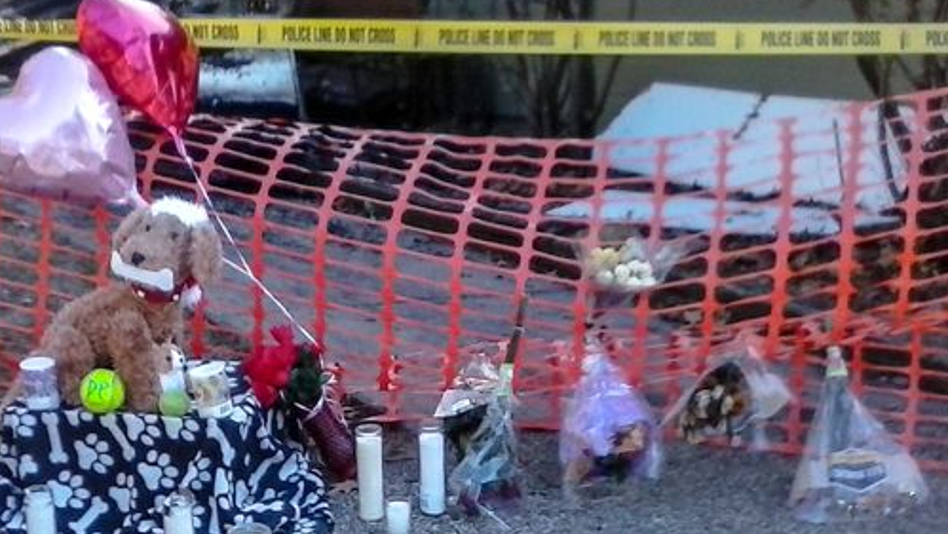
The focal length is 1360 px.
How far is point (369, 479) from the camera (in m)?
4.078
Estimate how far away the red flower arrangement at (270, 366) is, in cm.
421.5
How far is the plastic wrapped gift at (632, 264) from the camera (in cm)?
452.3
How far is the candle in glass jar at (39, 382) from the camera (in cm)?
395.7
